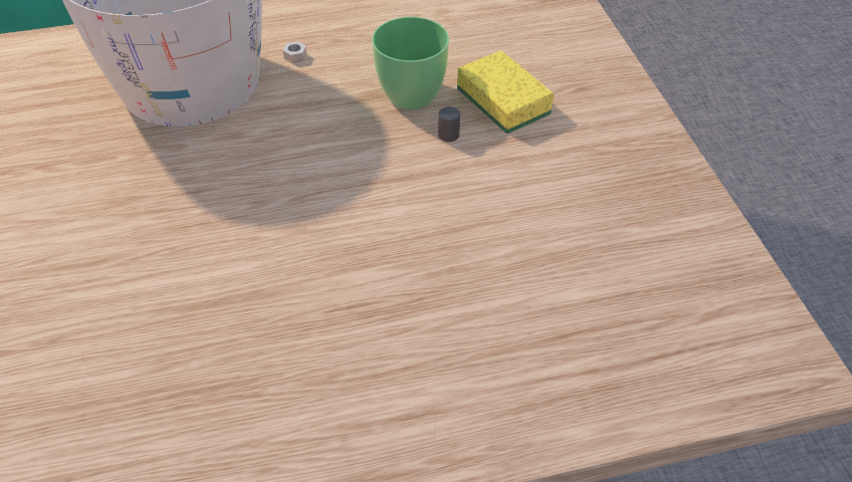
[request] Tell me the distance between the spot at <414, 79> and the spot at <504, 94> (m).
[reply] 0.106
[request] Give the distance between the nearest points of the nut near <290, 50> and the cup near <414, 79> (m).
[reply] 0.114
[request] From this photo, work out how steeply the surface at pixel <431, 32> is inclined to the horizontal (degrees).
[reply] 88
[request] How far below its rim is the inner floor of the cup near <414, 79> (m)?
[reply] 0.077
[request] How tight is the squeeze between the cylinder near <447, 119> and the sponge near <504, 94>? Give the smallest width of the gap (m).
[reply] 0.044
